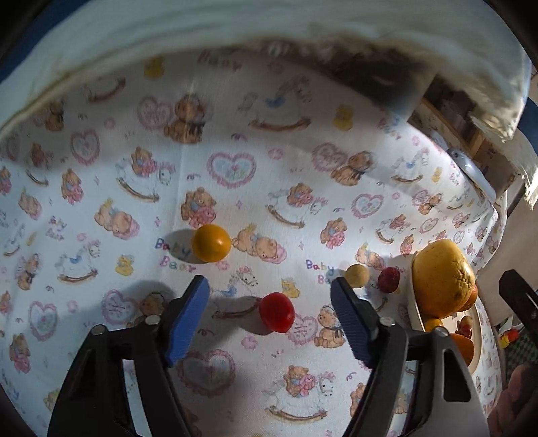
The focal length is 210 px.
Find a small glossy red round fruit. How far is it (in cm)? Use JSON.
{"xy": [276, 312], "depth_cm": 12.5}
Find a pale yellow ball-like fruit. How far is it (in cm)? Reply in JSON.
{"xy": [357, 276], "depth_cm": 16.9}
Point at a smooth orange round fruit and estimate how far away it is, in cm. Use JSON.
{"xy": [211, 243], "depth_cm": 14.3}
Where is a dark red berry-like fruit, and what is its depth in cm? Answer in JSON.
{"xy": [388, 279], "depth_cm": 17.8}
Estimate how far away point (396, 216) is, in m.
0.202
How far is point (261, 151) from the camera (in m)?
0.141
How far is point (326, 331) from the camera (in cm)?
14.1
